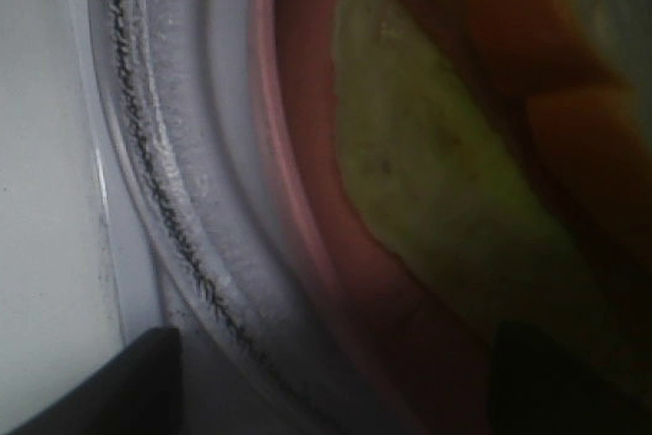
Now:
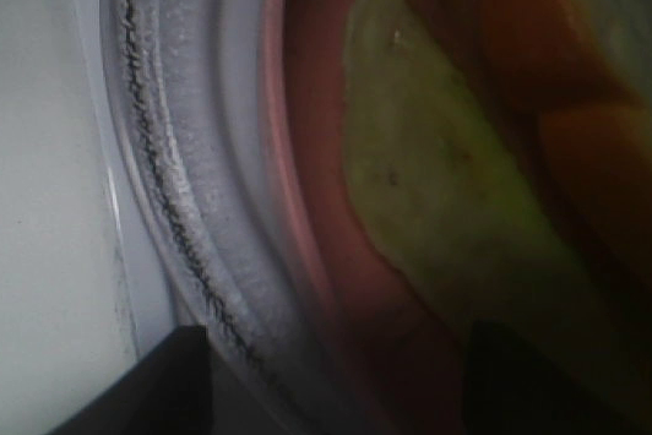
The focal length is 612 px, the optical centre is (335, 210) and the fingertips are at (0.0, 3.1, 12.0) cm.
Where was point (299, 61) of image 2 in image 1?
[286, 52]
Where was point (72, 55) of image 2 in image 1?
[62, 32]
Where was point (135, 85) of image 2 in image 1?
[124, 71]
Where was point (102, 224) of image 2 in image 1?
[87, 193]
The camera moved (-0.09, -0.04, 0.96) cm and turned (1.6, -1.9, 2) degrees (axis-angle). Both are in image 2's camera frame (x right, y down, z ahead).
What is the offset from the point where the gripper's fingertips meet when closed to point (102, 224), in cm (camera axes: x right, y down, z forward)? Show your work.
Same point in image 1: (87, 193)
Lens distortion: small
Without the rotation = (87, 193) rotated by (-1.6, 1.9, -2) degrees = (110, 218)
Shift in x = 110 − 102 = 8 px, too small to triangulate
Estimated depth ≈ 17.1 cm
Right of the camera = (x − centre x) × depth / focal length = (102 − 335) × 17.1 / 612 = -6.5 cm
Down from the camera = (y − centre y) × depth / focal length = (224 − 210) × 17.1 / 612 = 0.4 cm
From the fingertips = (right, down, depth) − fingertips = (-6.5, 0.4, 17.1) − (0.0, 3.1, 12.0) = (-6.5, -2.7, 5.1) cm
Between the fingers? no
